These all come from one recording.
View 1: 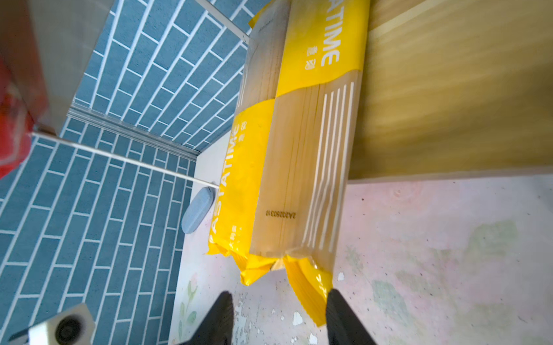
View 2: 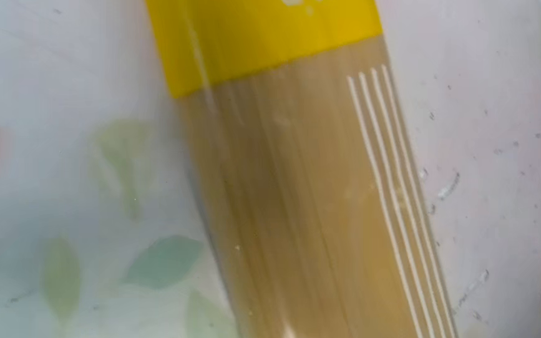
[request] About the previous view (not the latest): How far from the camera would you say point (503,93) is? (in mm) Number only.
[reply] 115
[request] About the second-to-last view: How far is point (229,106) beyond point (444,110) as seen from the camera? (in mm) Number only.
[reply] 536
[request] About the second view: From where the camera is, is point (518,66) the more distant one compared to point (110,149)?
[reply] yes
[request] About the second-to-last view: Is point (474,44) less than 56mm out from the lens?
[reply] no
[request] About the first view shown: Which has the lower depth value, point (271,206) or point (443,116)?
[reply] point (443,116)
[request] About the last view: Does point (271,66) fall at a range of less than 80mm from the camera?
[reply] no
